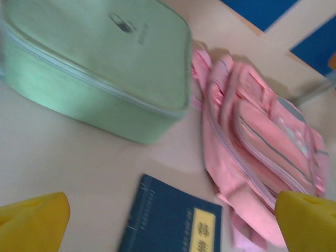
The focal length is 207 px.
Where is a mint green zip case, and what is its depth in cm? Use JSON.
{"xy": [100, 68], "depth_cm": 21.7}
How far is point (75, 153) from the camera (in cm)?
24.8
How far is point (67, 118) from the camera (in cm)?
26.3
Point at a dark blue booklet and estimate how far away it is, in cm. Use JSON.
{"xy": [168, 225], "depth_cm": 25.8}
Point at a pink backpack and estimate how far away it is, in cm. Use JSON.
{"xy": [257, 147], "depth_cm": 35.9}
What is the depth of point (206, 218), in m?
0.295
